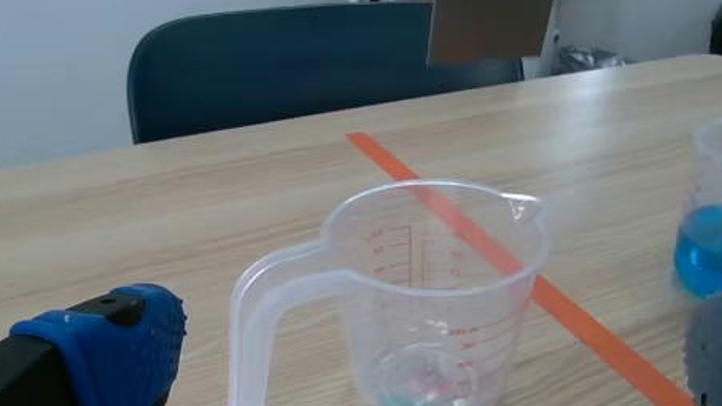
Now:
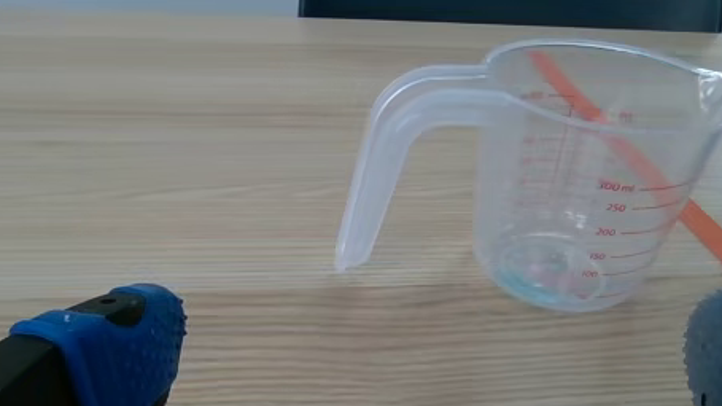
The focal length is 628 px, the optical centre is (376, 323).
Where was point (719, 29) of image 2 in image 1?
[522, 77]
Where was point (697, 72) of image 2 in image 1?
[508, 197]
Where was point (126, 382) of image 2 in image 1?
on the gripper
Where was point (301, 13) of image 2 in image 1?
[136, 137]
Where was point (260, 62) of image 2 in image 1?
[106, 209]
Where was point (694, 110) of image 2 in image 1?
[511, 230]
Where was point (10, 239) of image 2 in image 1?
out of view
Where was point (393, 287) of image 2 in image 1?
out of view
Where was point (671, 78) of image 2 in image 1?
[489, 200]
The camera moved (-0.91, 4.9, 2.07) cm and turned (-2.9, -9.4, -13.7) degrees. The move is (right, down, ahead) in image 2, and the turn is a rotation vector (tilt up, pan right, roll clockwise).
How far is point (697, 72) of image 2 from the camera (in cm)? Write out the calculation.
In image 1: (508, 197)
Lens distortion: small
Corrected for the turn = (508, 197) rotated by (2.9, 9.4, 13.7) degrees = (654, 206)
Parallax in y = 206 - 72 = 134 px
Pixels from centre = 206 - 323 = -117 px
Depth = (focal length × move down - pixels from centre × move ahead) / parallax = (628 × 4.9 - (-117) × 2.07) / 134 = (3077.2 - (-242.19)) / 134 = 3319.39 / 134 = 24.8 cm
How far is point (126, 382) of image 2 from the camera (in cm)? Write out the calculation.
In image 1: it moves with the camera, so can't triangulate
Depth by eye ≈ 9.4 cm
